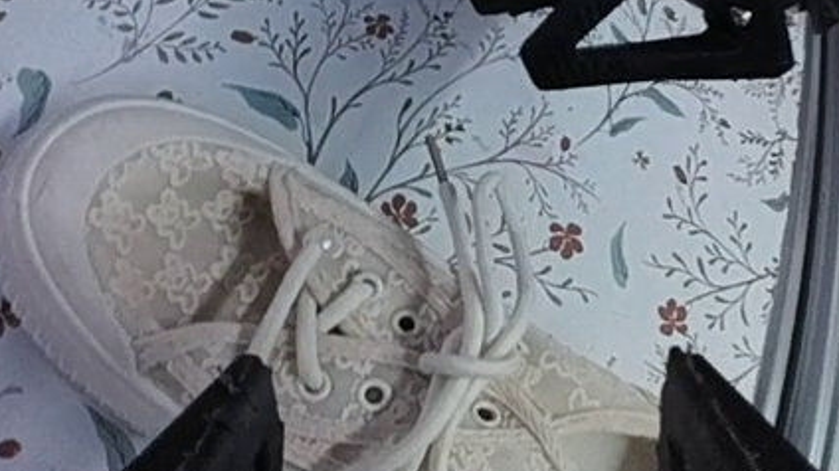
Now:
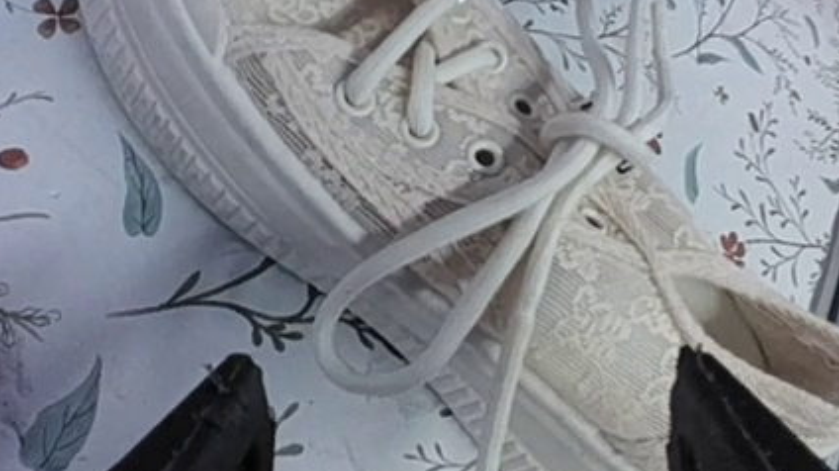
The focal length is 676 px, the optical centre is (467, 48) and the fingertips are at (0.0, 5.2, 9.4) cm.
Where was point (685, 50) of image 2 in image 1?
[596, 127]
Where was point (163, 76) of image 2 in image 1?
[97, 383]
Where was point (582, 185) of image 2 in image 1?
[458, 412]
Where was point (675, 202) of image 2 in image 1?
[568, 361]
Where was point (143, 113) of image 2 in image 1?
[95, 398]
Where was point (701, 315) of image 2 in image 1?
out of view
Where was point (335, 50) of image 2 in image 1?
[225, 337]
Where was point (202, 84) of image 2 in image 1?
[129, 388]
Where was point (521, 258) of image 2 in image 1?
out of view
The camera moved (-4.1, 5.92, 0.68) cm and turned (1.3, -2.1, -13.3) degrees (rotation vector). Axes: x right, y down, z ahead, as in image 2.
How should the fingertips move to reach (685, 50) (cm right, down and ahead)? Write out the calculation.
Same point in image 1: (596, 127)
Lens distortion: small
Without the rotation = (596, 127) rotated by (-1.3, 2.1, 13.3) degrees = (598, 174)
Disparity in y = 174 − 50 = 124 px
Pixels from centre = 174 − 48 = 126 px
Depth = (focal length × move down − pixels from centre × move ahead) ÷ disparity = (676 × 5.92 − 126 × 0.68) ÷ 124 = (4001.92 − 85.68) ÷ 124 = 3916.24 ÷ 124 = 31.6 cm
Right of the camera ≈ 10.5 cm
Down from the camera ≈ 0.1 cm
From the fingertips = (right, down, depth) − fingertips = (10.5, 0.1, 31.6) − (0.0, 5.2, 9.4) = (10.5, -5.1, 22.2) cm
Is that point where the fingertips would close? no
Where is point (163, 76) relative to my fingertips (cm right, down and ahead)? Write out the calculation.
Same point in image 1: (97, 383)
Lens distortion: too large to triangulate
Depth by eye ≈ 13.6 cm
Right of the camera ≈ -6.6 cm
Down from the camera ≈ 0.6 cm
From the fingertips = (right, down, depth) − fingertips = (-6.6, 0.6, 13.6) − (0.0, 5.2, 9.4) = (-6.6, -4.6, 4.2) cm
Is that point where the fingertips would close? no
